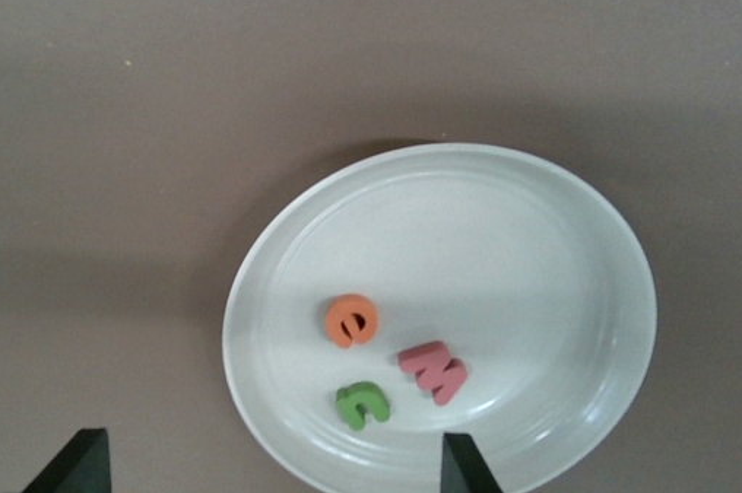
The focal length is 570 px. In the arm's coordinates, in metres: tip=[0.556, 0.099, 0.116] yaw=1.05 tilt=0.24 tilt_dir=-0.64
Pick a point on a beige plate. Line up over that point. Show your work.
Beige plate: pixel (577, 251)
Going straight down, the gripper lands at: (299, 283)
Offset right in the image: about 0.127 m
Offset up in the image: about 0.018 m
Image right, in the arm's axes = (cos(yaw), sin(yaw)) = (cos(1.05), sin(1.05)) = (0.498, 0.867)
Image up, in the arm's axes = (-sin(yaw), cos(yaw)) = (-0.867, 0.498)
Move = offset right * image right + offset up * image up = 0.127 * (0.498, 0.867) + 0.018 * (-0.867, 0.498) = (0.048, 0.119) m
Target = tip + move = (0.556, 0.099) + (0.048, 0.119) = (0.604, 0.218) m
Length of the move = sqrt(0.048^2 + 0.119^2) = 0.128 m
Lined up already (within 0.02 m)? 0.128 >= 0.02, so no
